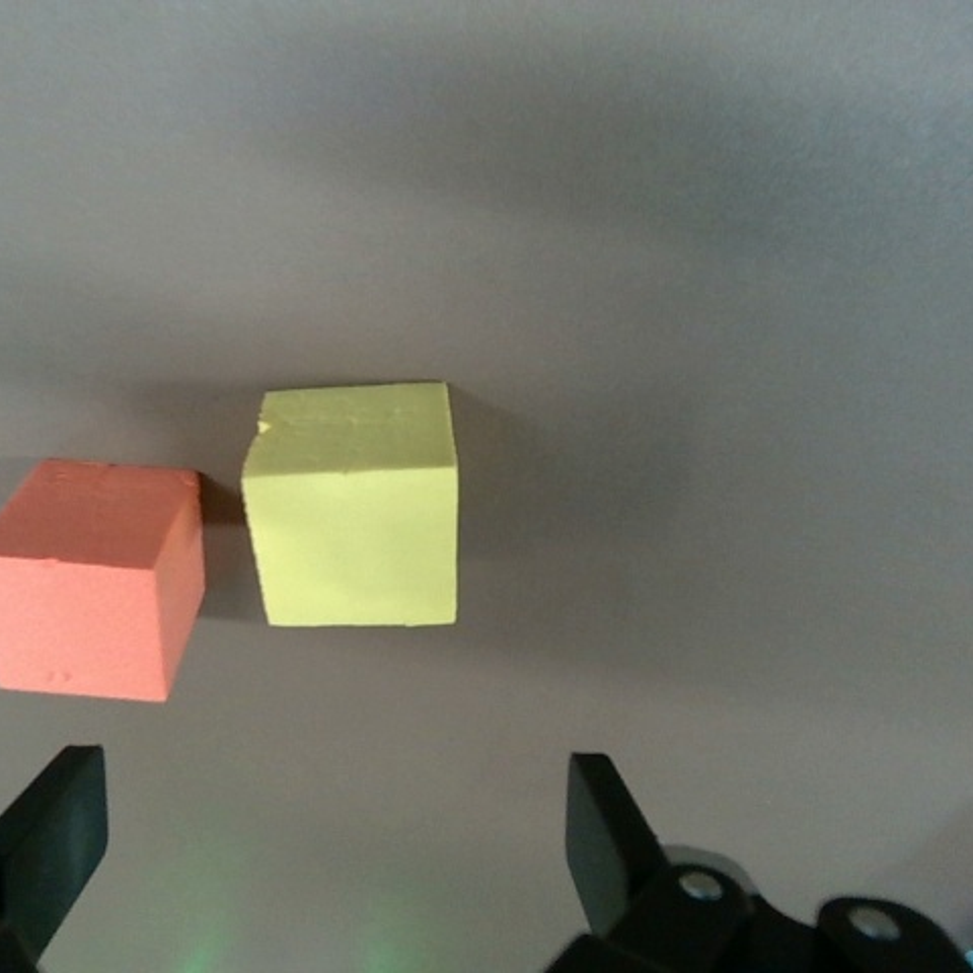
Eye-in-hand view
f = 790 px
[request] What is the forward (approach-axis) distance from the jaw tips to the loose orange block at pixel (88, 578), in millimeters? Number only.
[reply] 84
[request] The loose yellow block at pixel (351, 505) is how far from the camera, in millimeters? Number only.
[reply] 231
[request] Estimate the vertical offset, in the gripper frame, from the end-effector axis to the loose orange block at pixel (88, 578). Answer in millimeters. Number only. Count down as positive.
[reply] -29
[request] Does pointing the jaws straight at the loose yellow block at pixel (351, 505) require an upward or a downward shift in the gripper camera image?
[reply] up
